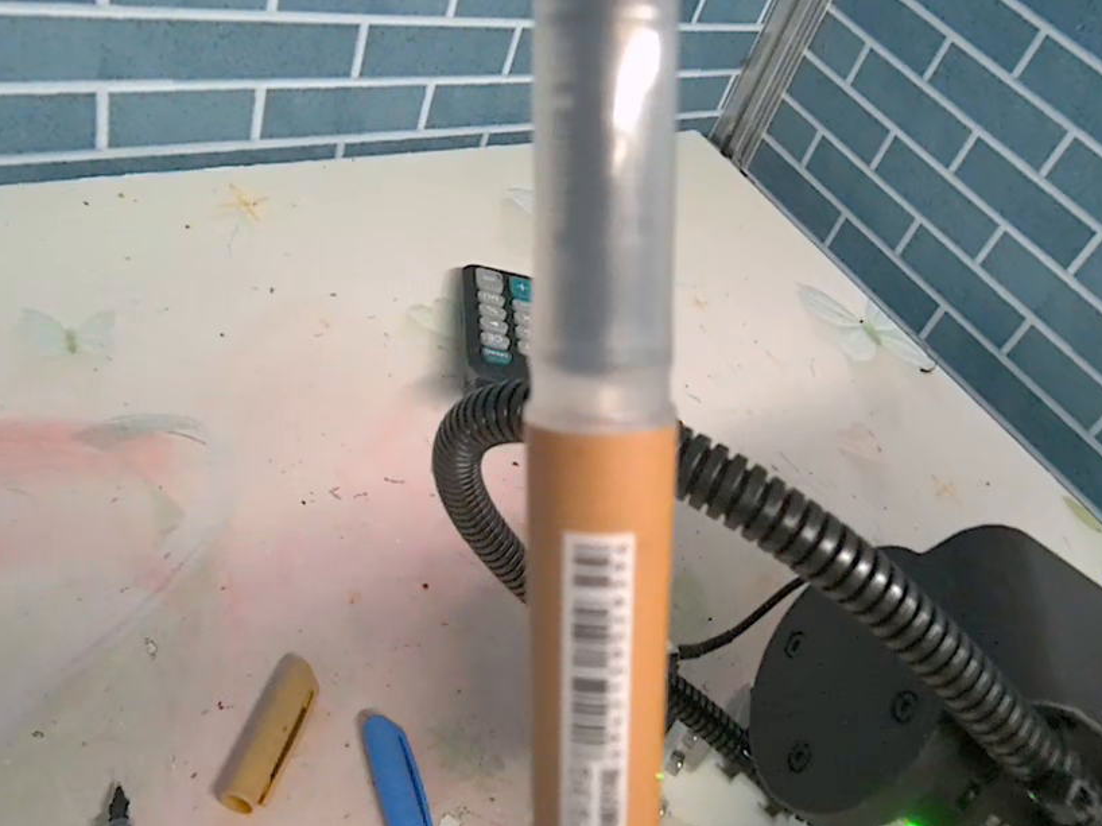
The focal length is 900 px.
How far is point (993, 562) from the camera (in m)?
0.17
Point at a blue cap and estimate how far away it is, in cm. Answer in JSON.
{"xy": [392, 756], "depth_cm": 35.8}
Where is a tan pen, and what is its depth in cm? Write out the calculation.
Pixel: (598, 426)
Edges: (527, 451), (675, 452)
Span in pixels = √((675 - 527)² + (452 - 451)²) = 148 px
Actual span ≈ 1.2 cm
Depth = focal length × actual span / span in pixels = 900 × 1.2 / 148 = 7.3 cm
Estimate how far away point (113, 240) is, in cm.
49.7
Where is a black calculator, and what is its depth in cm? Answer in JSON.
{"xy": [491, 291], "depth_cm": 55.5}
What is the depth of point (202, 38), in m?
0.52
